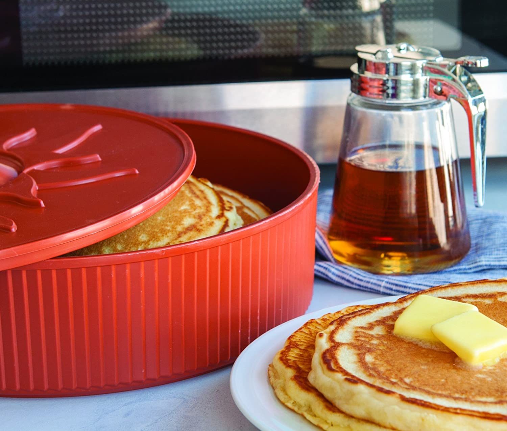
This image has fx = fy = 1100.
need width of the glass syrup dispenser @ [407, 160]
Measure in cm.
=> 8.8 cm.
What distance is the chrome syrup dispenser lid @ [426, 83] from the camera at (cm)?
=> 64.6 cm.
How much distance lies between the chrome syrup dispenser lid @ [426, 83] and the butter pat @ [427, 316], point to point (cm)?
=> 16.9 cm.
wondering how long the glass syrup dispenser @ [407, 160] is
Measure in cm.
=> 13.7 cm.
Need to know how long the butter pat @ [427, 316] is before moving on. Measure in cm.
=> 4.0 cm.
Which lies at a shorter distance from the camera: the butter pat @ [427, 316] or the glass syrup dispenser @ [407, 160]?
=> The butter pat.
